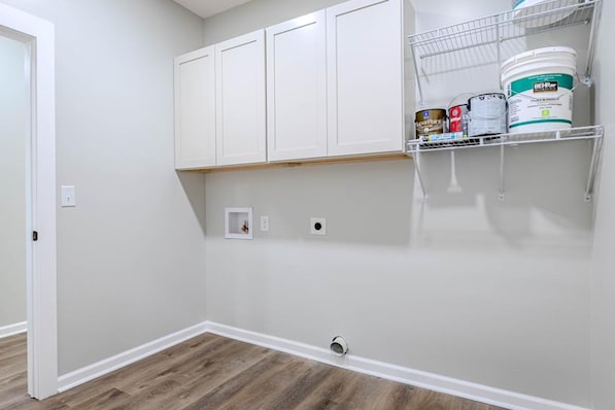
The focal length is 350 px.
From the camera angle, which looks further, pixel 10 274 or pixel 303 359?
pixel 10 274

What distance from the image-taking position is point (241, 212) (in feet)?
9.09

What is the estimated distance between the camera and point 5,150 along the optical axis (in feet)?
9.69

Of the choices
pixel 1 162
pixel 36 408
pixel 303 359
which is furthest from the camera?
pixel 1 162

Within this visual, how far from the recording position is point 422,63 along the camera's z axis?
2.05 metres

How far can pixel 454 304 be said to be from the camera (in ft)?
6.47

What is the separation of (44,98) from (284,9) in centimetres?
165

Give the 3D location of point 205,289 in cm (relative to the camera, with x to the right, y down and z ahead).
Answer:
(-87, 72, 297)

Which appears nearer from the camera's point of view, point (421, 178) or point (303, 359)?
point (421, 178)

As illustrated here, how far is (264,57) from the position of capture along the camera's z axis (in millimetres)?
2276

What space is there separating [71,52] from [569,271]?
298cm

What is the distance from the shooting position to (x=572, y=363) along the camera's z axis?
1.71 metres

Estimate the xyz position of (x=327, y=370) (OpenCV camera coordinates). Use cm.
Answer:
(13, 107, 227)

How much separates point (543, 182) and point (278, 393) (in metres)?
1.82

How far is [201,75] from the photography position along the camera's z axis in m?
2.58

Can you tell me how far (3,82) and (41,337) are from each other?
2.28m

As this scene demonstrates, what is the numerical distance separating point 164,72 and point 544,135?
2.50 m

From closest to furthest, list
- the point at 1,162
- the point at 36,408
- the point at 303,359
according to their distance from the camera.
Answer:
the point at 36,408 < the point at 303,359 < the point at 1,162

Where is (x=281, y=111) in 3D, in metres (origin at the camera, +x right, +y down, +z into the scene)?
(-0.16, -0.59, 2.21)

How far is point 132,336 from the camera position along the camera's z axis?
95.2 inches

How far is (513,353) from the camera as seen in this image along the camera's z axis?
1.83 m

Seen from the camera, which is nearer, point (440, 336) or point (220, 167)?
point (440, 336)

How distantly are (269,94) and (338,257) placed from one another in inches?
45.8
